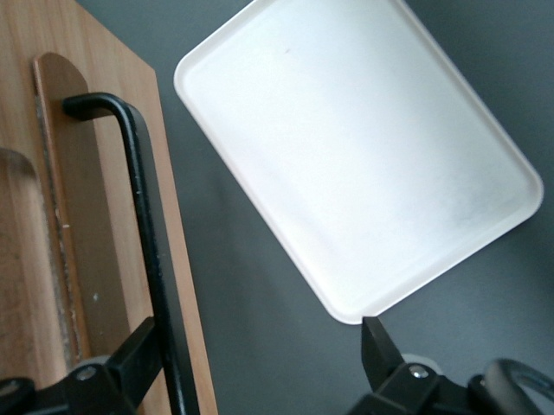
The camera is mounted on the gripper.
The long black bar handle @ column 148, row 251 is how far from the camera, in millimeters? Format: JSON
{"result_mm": 135}
